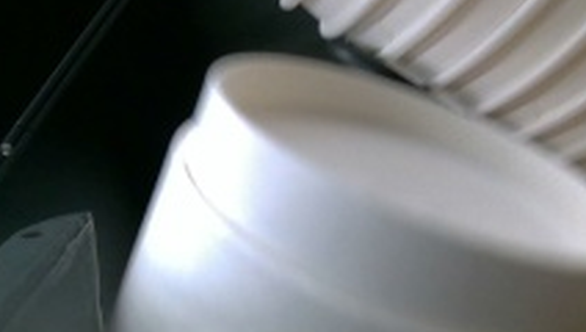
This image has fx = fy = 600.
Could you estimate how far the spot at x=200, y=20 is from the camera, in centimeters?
141.1
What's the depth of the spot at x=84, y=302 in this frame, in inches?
3.5
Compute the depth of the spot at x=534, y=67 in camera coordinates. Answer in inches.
5.3
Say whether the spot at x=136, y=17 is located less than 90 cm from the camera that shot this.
no
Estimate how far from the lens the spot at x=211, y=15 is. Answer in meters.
1.424
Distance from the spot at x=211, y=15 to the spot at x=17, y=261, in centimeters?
140.2
